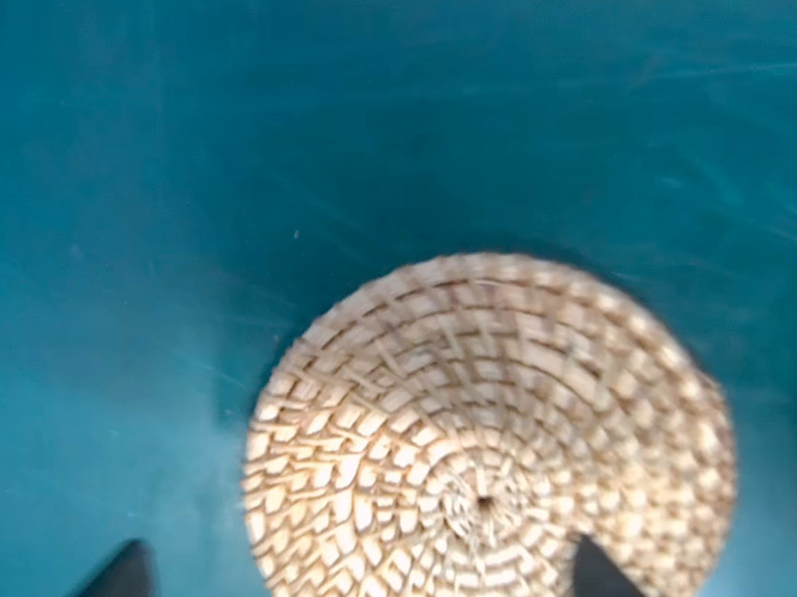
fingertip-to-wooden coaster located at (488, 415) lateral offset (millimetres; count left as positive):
-29
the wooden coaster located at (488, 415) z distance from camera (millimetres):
107
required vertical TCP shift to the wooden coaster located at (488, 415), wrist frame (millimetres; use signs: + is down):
-13
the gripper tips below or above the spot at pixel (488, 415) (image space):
below
